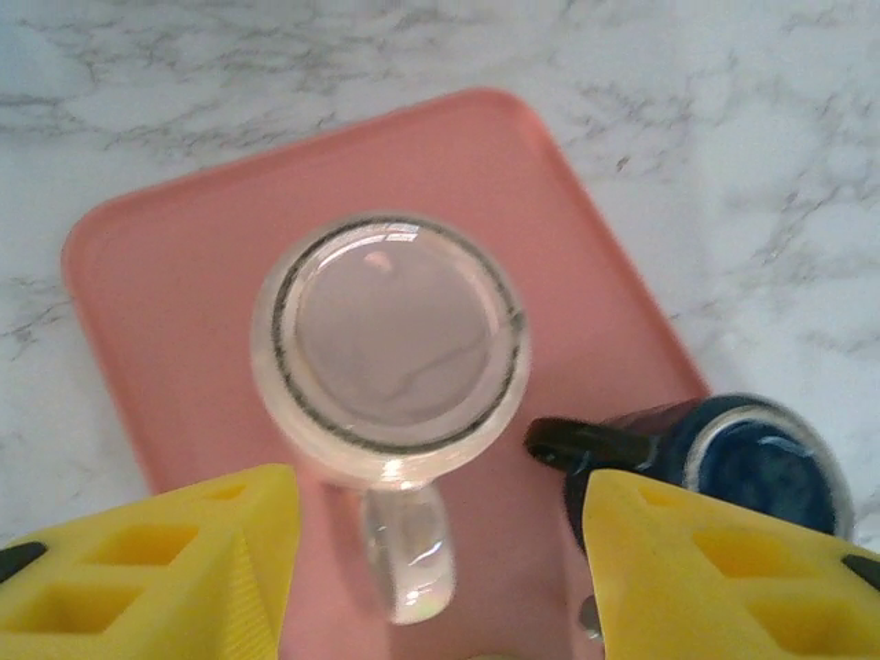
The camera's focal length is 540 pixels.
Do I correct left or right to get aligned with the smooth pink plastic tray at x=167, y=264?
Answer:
Left, as far as I can tell.
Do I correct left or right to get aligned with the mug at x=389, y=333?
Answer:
Left, as far as I can tell.
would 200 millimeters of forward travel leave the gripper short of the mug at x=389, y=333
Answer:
no
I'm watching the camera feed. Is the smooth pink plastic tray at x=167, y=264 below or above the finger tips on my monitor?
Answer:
In the photo, the smooth pink plastic tray at x=167, y=264 is above the finger tips.
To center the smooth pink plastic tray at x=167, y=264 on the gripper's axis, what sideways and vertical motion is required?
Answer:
You'd move 5.4 inches left and 1.2 inches down.
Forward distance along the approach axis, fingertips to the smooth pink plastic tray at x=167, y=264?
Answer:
Something like 6.8 inches.
